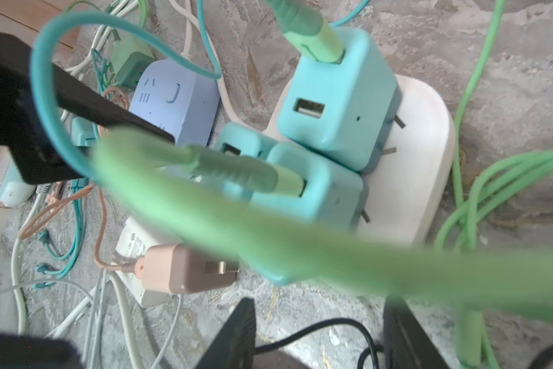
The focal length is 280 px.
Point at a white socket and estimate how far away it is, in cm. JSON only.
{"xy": [415, 168], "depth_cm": 11.4}
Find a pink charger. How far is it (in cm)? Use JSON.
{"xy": [184, 269], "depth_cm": 16.1}
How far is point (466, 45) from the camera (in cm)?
14.6
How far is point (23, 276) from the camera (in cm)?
38.7
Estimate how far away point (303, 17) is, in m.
0.08
